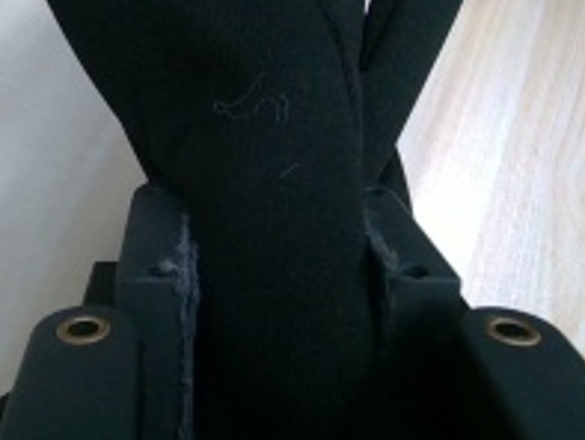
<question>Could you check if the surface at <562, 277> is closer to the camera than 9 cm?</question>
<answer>nope</answer>
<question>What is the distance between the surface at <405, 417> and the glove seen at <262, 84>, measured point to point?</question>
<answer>about 4.6 cm</answer>
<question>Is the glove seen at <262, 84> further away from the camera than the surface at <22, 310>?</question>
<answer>nope</answer>
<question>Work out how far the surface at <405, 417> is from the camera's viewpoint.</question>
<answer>about 8.6 cm</answer>
